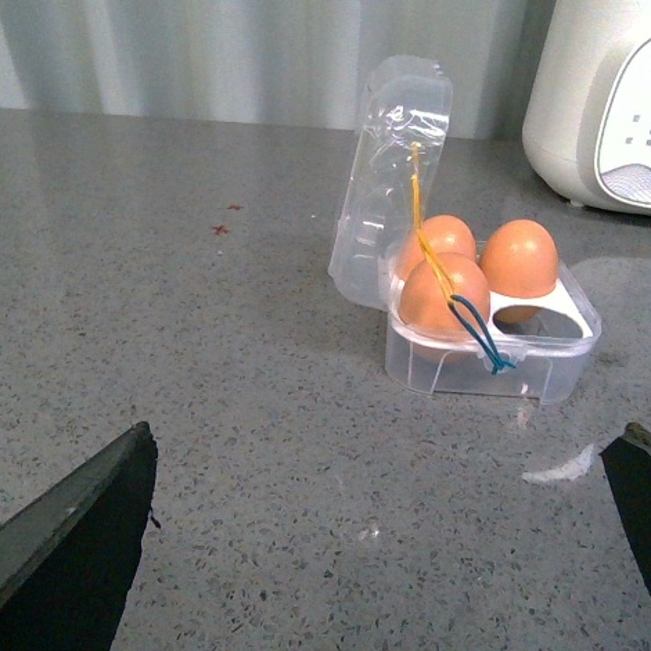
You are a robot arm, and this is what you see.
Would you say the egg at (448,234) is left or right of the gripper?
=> right
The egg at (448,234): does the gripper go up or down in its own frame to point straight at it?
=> down
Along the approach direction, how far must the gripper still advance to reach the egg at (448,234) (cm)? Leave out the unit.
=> 19.3
